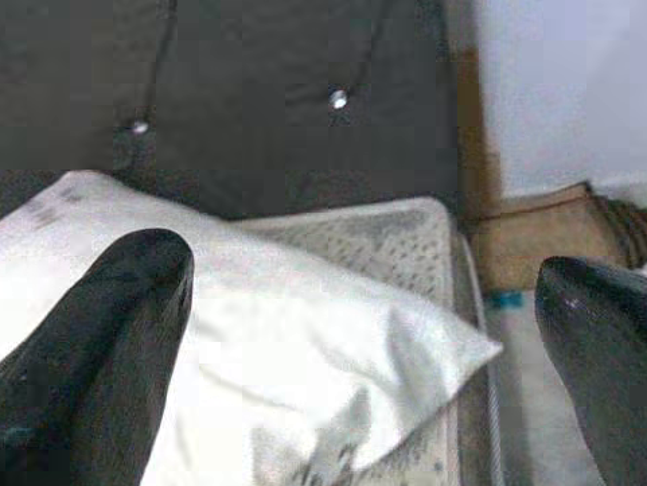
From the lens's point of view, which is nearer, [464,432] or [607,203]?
[464,432]

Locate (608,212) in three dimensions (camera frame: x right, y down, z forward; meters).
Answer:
(0.539, -0.059, 1.019)

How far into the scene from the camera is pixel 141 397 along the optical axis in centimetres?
7.8

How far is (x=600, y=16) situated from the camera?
2.913 ft

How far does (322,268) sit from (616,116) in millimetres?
750

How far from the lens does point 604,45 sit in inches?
35.88

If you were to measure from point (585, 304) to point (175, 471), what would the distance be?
0.419 m

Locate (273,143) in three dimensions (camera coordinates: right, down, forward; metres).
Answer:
(-0.063, -0.126, 0.691)

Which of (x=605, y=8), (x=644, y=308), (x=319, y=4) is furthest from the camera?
(x=605, y=8)

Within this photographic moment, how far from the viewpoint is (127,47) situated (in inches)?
25.33

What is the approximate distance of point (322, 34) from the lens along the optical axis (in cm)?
60.3

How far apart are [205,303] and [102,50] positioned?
1.144 ft

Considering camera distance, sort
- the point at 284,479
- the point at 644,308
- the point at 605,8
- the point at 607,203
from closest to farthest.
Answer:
the point at 644,308, the point at 284,479, the point at 605,8, the point at 607,203

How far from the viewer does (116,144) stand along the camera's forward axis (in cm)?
72.6

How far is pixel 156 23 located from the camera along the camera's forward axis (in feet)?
2.039

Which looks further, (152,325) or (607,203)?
(607,203)

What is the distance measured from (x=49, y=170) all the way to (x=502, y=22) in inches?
29.49

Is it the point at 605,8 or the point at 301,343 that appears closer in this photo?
the point at 301,343

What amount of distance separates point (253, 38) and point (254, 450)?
1.432 feet

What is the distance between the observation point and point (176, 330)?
94 mm

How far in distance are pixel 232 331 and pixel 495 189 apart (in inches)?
30.39

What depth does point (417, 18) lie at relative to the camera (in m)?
0.582

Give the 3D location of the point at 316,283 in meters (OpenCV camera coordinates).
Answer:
(-0.006, 0.037, 0.509)
